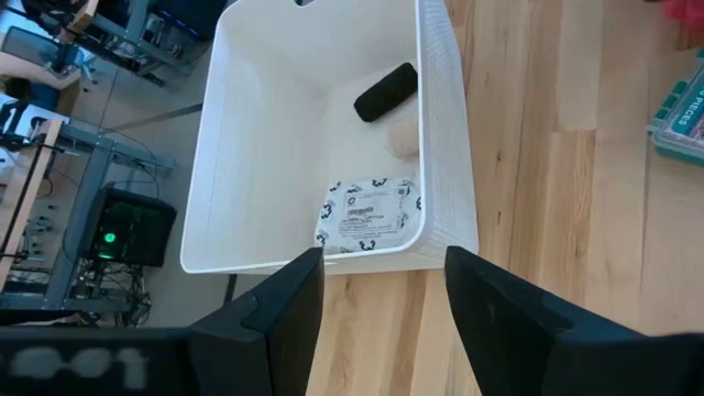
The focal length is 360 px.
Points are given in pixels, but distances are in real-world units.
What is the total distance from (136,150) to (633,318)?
3163 millimetres

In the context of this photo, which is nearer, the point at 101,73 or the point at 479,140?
the point at 479,140

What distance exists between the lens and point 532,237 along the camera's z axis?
1.329 feet

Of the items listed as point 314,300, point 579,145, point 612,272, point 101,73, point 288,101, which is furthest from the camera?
point 101,73

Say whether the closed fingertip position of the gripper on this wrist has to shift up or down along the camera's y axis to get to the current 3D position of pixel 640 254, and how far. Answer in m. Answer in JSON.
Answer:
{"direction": "down", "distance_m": 0.032}

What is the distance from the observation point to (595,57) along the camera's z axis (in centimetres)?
41.3

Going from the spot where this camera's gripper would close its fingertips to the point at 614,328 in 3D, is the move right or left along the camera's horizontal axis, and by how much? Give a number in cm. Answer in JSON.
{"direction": "right", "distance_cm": 3.4}

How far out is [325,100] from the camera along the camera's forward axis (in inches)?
25.02

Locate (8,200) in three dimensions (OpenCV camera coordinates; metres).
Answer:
(-2.221, -0.007, 2.260)

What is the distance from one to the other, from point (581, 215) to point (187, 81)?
3.399 metres

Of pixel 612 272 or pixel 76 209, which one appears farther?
pixel 76 209

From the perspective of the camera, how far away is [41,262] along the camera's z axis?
2394 millimetres

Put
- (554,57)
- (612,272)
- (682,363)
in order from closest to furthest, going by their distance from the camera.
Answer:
(682,363), (612,272), (554,57)

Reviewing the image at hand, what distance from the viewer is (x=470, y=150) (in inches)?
18.85

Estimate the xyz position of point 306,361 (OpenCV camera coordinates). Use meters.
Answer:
(-0.011, 0.037, 0.083)

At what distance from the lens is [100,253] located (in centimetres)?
226.5

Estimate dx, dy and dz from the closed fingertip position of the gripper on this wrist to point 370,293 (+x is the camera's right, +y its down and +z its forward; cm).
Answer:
(1.2, 11.3, 40.6)

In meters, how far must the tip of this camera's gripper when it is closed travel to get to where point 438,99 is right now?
0.265

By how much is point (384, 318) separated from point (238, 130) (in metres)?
0.328

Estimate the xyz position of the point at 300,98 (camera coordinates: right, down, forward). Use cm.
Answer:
(-9.1, -17.4, 59.9)

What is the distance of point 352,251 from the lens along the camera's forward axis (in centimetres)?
47.0

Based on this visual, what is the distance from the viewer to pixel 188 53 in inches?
128.15

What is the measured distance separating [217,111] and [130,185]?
9.338 feet

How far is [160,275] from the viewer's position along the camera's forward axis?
2539 mm

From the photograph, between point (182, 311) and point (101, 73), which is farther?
point (101, 73)

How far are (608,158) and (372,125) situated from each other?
32.3 cm

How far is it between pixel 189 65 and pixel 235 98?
10.455 ft
